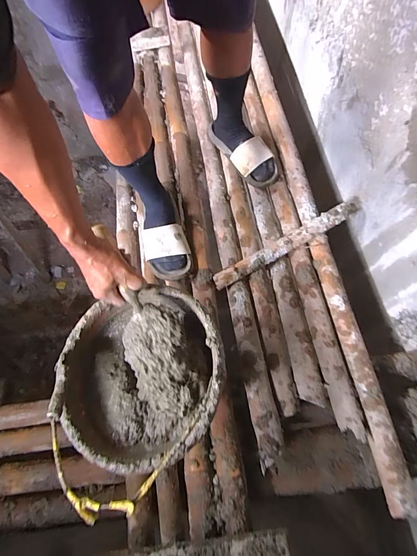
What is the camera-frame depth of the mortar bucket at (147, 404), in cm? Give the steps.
Edge pixels: (129, 289), (129, 515)
Physical size across the line of sight ≈ 36.3 cm
Size in pixels = 515 - 289 = 226 px
Focal length ≈ 310 px
Distance = focal length * physical size / size in pixels = 310 * 36.3 / 226 = 49.8 cm
